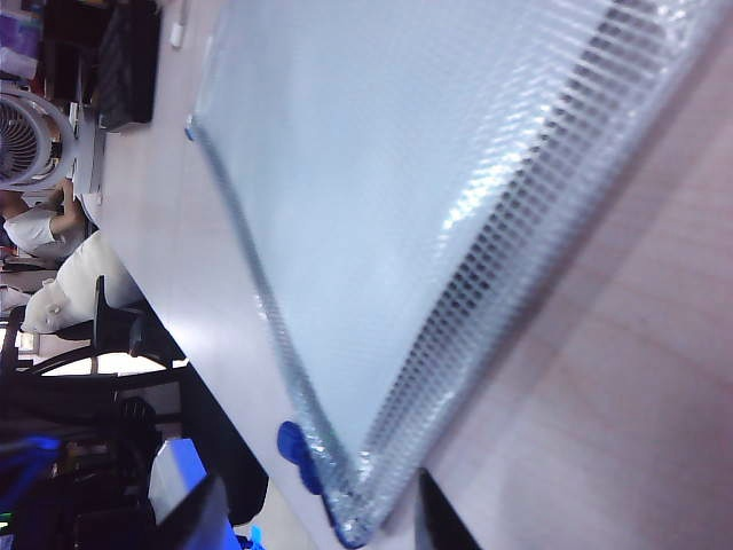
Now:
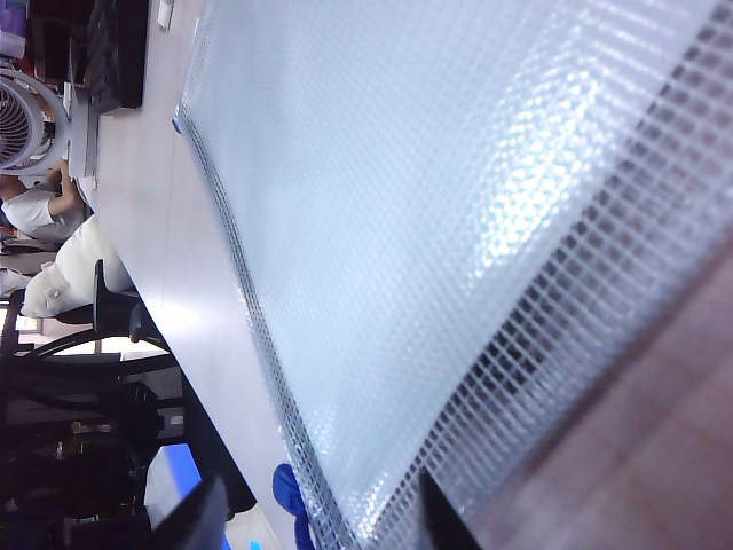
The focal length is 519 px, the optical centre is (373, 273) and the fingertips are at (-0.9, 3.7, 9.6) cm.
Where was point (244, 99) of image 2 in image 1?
[255, 104]
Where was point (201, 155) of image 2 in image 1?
[212, 159]
